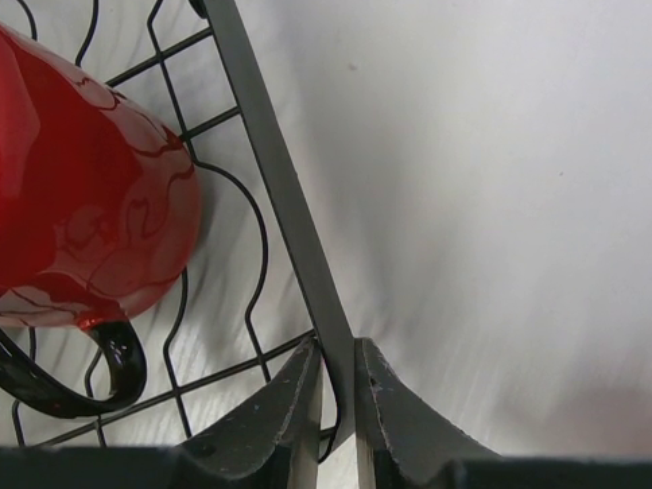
Input: Is the red mug at 43,179 in excess of 55 mm from the lens? Yes or no?
Output: yes
Input: Say which is more distant from the camera: point 131,418 or point 542,182.
Output: point 131,418
Input: Please verify whether the lens is less than 300 mm from point 143,299. Yes or no?
Output: yes
Input: How far does the camera sit from point 504,0? Measure in mm. A rough figure will do. Number only.
Output: 208
Input: Depth to point 396,124, please. Measure in mm. A rough figure will do. Number only.
Output: 212
Input: Tell me the distance between the camera and point 628,78. Measure in mm. A rough figure will do. Number only.
Output: 190
Input: How far off is point 645,127 from whoever took this picture? Measure in mm. A rough figure will do. Number only.
Output: 186
